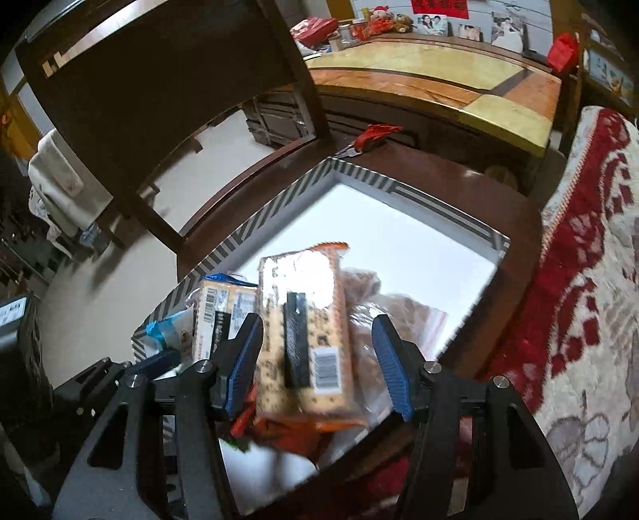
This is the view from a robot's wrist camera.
Of the dark wooden chair seat seen at <459, 188> and point <303, 67>, nearest the camera position is the dark wooden chair seat seen at <459, 188>.
The estimated depth of point <290, 433> from the camera is 13 cm.
In terms of distance to the camera, between point <272, 300> and point <477, 114> the larger belongs to point <477, 114>.
In terms of distance to the camera, between the orange cracker pack seen at <308, 332> and point <437, 143> the larger belongs to point <437, 143>.
Straight-line distance, the dark wooden chair seat seen at <459, 188> to point <272, 300>: 24 cm.
From where the picture was taken, point <417, 396> is about 7 cm away.
The vector from point <477, 114> to the orange cracker pack seen at <308, 332> has a length of 44 cm.
The camera is separated from point <510, 205> by 21 cm.
